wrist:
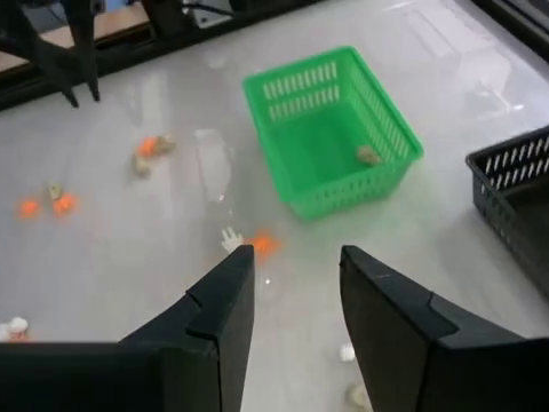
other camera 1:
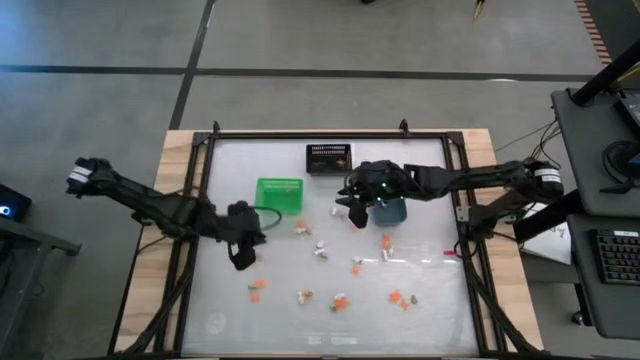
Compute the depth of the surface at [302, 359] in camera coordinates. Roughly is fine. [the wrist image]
267 millimetres.
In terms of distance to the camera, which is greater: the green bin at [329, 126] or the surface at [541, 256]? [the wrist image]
The green bin at [329, 126].
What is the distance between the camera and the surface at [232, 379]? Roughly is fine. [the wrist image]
72 millimetres.
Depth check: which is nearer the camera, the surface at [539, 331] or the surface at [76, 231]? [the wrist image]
The surface at [539, 331].
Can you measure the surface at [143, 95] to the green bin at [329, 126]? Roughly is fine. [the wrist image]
251 millimetres.
